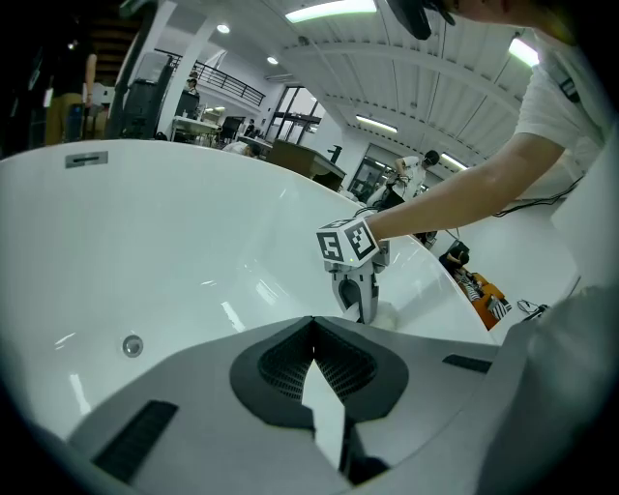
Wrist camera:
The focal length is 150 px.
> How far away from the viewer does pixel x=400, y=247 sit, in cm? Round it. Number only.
47
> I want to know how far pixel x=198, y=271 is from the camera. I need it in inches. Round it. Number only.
17
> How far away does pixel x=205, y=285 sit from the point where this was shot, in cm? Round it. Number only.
47
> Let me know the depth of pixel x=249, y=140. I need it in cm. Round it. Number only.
230
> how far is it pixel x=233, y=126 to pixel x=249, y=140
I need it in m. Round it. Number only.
1.80
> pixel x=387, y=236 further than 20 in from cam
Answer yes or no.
no
